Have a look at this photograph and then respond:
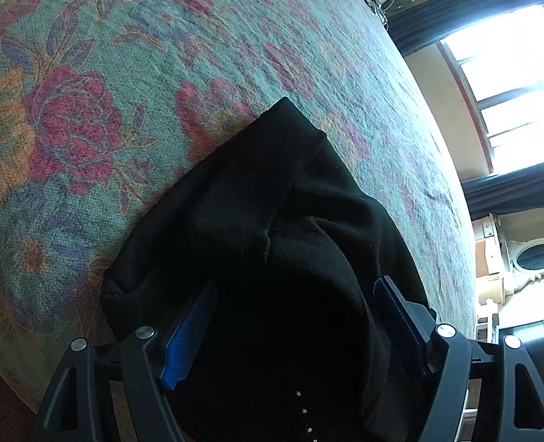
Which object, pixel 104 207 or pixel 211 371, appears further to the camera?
pixel 211 371

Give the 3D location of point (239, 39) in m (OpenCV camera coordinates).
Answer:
(-0.035, -0.174, 0.199)

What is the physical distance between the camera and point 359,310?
0.424 ft

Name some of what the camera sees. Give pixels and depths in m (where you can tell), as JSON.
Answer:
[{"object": "window", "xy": [523, 94]}, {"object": "black pants", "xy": [278, 235]}, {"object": "floral bedspread", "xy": [86, 110], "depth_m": 0.102}]

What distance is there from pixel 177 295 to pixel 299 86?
0.767 ft

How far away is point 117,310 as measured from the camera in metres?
0.09

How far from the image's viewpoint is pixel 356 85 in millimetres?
364

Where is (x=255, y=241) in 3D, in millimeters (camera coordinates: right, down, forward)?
(-8, 10, 121)

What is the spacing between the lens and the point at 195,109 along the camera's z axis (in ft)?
0.51

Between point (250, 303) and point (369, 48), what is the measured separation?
2.343 feet

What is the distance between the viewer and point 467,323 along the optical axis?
717 mm

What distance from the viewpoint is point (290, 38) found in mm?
262

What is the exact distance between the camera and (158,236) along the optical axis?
11.8 centimetres

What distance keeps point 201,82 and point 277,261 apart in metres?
0.14

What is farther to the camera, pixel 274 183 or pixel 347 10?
pixel 347 10

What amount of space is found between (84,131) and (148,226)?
6.4 centimetres

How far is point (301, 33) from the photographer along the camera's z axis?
28.6cm

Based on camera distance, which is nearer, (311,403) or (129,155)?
(129,155)
